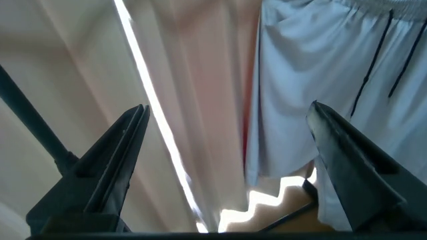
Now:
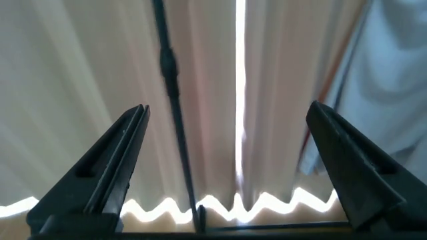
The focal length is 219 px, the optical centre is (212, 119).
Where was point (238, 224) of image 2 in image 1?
out of view
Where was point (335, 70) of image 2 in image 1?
[250, 93]
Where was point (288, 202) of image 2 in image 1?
[247, 209]
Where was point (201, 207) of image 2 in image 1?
out of view
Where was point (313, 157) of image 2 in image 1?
[255, 170]
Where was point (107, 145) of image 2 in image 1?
on the gripper
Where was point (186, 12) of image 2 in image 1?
[80, 80]
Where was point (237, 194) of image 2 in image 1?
[198, 223]
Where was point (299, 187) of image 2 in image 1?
[252, 190]
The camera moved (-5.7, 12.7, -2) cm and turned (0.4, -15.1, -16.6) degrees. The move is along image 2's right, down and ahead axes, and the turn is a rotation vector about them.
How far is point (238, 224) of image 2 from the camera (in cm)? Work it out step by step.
In image 1: out of view, so can't triangulate
Depth by eye ~ 98.6 cm
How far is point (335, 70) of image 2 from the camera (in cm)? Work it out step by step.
In image 1: (250, 93)
Lens distortion: small
Corrected for the turn = (250, 93) rotated by (-0.4, 15.1, 16.6) degrees = (319, 114)
Parallax in y = 114 - 70 = 44 px
Pixels from centre = 114 - 119 = -5 px
Depth = (focal length * move down - pixels from centre * move ahead) / parallax = (219 * 12.7 - (-5) * (-2)) / 44 = (2781.3 - 10) / 44 = 2771.3 / 44 = 63.0 cm
